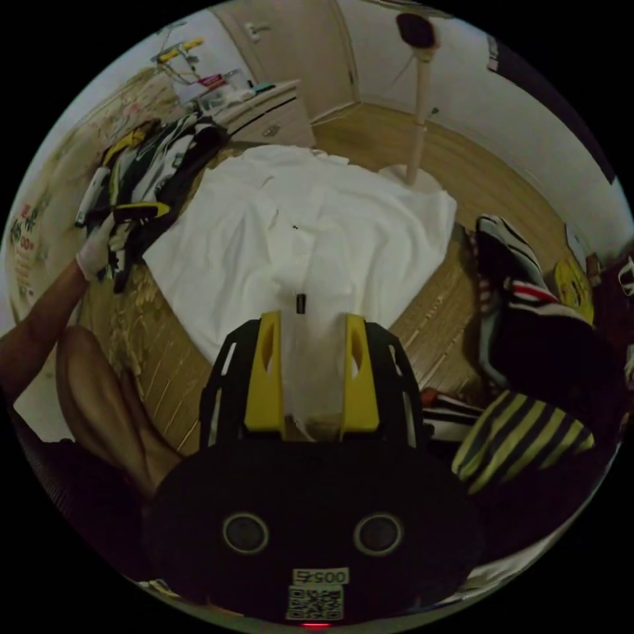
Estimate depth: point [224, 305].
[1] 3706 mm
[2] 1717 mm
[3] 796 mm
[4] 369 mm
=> [4] 369 mm
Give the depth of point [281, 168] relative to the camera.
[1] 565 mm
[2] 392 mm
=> [2] 392 mm
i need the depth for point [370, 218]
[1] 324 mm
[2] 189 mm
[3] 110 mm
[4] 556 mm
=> [1] 324 mm
